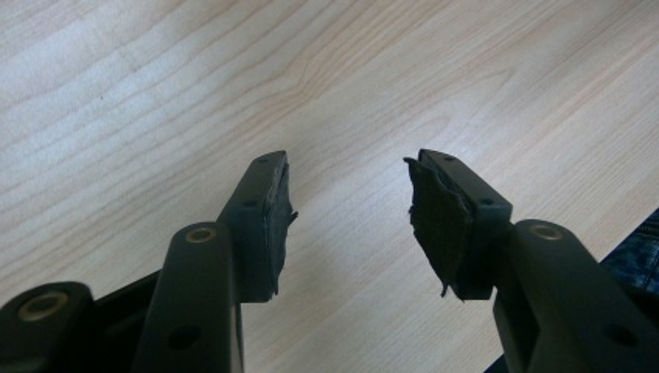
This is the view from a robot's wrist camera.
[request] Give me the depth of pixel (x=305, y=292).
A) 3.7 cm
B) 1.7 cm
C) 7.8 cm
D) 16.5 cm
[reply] D
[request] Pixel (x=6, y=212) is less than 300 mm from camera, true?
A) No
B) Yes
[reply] B
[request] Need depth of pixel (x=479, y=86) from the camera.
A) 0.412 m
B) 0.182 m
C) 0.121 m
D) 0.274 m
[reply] B
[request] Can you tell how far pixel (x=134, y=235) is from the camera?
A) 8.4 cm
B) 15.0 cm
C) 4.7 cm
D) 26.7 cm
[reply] B
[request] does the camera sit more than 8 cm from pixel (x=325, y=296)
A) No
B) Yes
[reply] B
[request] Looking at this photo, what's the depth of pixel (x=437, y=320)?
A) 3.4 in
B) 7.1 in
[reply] B
